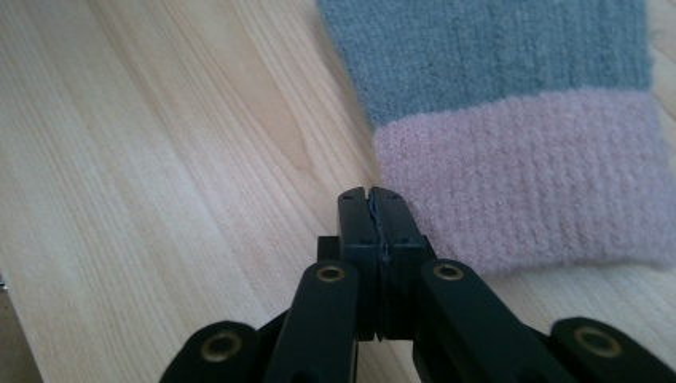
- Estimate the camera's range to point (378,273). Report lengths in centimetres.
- 7.4 centimetres
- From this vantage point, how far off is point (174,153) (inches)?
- 5.2 inches
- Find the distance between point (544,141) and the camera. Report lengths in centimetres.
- 10.1 centimetres
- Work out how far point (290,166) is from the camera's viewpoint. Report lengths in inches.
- 4.9 inches
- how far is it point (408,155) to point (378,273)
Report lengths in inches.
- 1.3 inches
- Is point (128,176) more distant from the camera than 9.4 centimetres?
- yes
